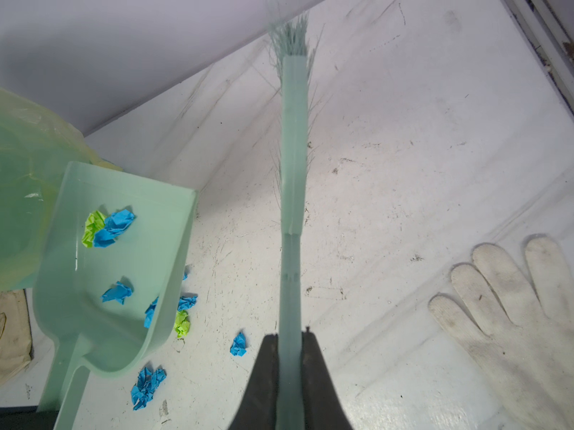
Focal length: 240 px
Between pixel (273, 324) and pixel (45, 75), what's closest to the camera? Pixel (273, 324) is the nearer one.
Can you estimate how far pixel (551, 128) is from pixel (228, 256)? Best guess: 43 centimetres.
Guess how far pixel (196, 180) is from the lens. About 42 centimetres.
